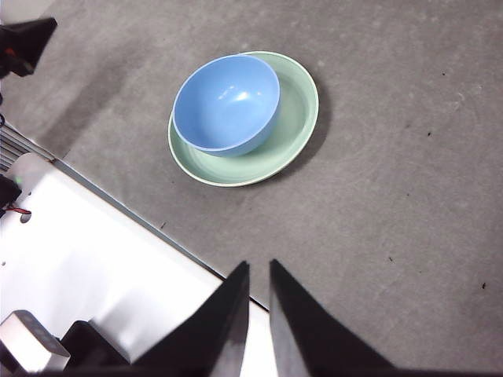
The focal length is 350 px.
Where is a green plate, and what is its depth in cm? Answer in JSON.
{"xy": [228, 172], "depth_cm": 43.9}
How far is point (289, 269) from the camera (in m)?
0.38
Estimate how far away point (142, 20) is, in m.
0.61
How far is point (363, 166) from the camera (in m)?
0.40
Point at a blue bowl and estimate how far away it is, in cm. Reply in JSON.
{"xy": [228, 101], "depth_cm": 46.9}
